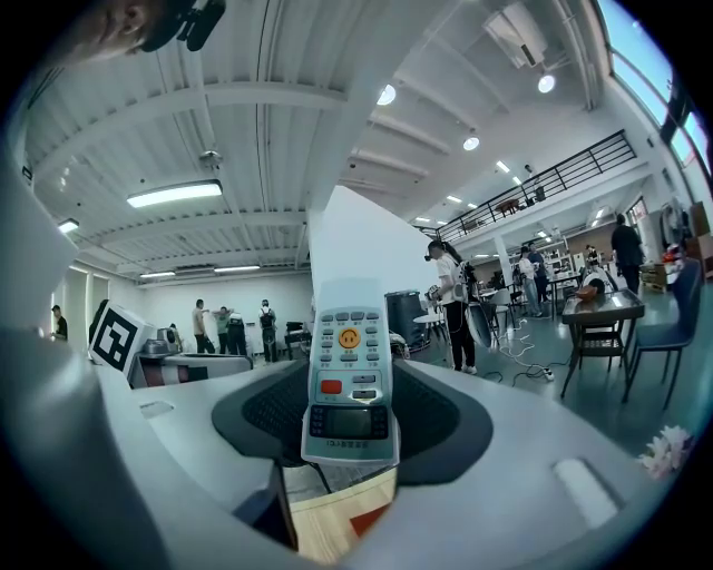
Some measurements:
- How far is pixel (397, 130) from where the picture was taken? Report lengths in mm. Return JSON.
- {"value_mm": 4311}
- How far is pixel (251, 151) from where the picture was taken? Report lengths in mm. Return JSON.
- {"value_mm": 1298}
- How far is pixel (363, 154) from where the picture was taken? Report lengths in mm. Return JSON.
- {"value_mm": 5096}
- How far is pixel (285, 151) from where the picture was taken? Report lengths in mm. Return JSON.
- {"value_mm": 1420}
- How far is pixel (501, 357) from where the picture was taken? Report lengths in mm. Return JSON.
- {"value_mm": 1588}
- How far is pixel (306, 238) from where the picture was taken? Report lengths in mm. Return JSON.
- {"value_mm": 3287}
